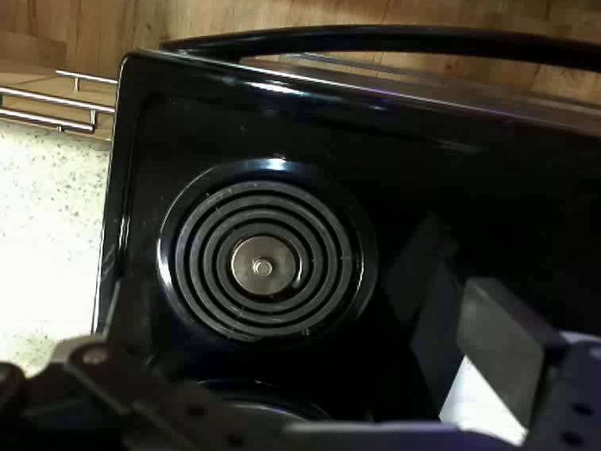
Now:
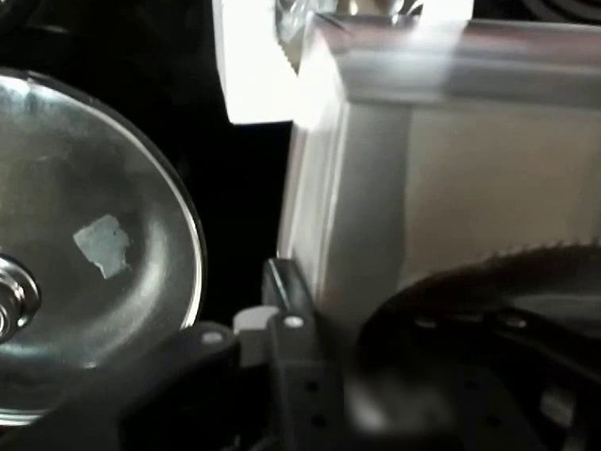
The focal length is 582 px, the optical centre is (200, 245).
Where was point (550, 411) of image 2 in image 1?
on the gripper
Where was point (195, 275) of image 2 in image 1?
out of view
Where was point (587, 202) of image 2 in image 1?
out of view
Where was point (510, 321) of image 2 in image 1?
moved
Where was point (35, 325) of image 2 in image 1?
out of view
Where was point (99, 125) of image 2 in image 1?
out of view
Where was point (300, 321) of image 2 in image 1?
on the gripper
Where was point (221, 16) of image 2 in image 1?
[463, 399]
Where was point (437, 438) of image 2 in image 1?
on the gripper
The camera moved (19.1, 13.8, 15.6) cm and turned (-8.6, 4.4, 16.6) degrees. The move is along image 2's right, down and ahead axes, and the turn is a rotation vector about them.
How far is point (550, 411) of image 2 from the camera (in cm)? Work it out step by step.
In image 1: it moves with the camera, so can't triangulate
Depth ≈ 10.7 cm
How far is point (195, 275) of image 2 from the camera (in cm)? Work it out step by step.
In image 1: out of view, so can't triangulate
Depth ≈ 39.7 cm
